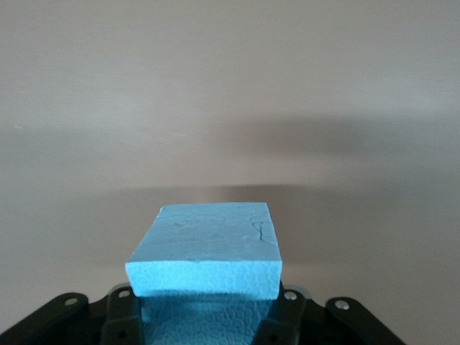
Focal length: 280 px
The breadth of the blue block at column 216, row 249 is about 6.2 centimeters.
